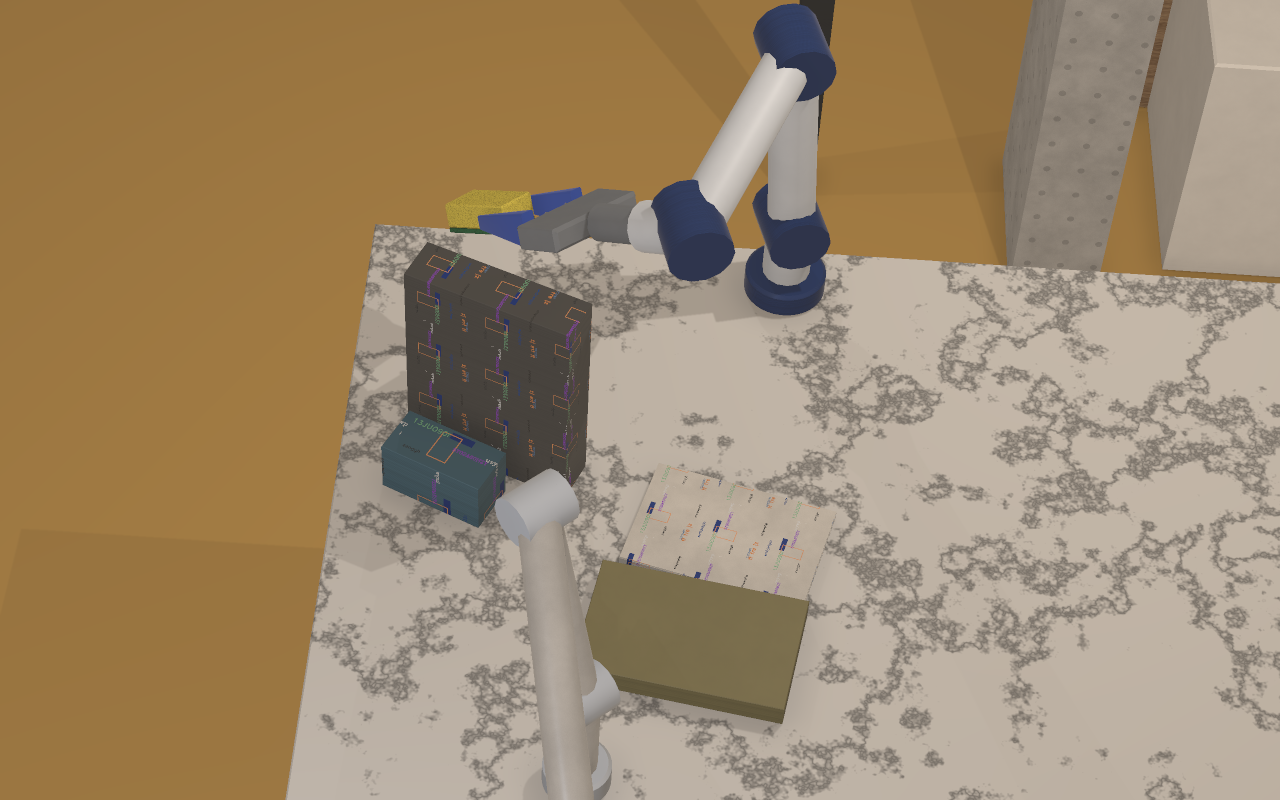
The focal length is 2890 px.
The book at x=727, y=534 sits 3.31m from the camera.
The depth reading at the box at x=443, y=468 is 3.28m.
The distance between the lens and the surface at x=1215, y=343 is 3.55m.
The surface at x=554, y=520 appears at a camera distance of 2.82m.
